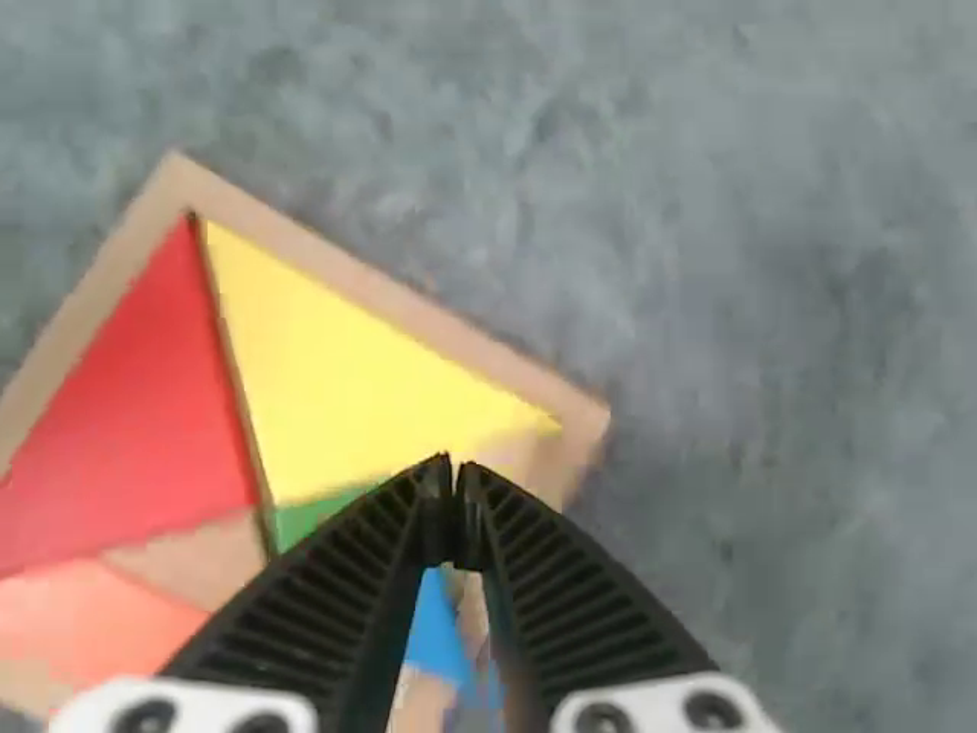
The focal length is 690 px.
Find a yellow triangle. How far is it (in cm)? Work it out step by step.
Pixel: (351, 381)
Opposite edges: (275, 508), (384, 320)
Size in pixels = sqrt((384 - 275)^2 + (508 - 320)^2) = 217 px
Physical size: about 4.9 cm
Depth = focal length * physical size / size in pixels = 690 * 4.9 / 217 = 15.6 cm
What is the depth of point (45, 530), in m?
0.151
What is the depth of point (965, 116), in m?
0.197
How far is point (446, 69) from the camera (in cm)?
17.9
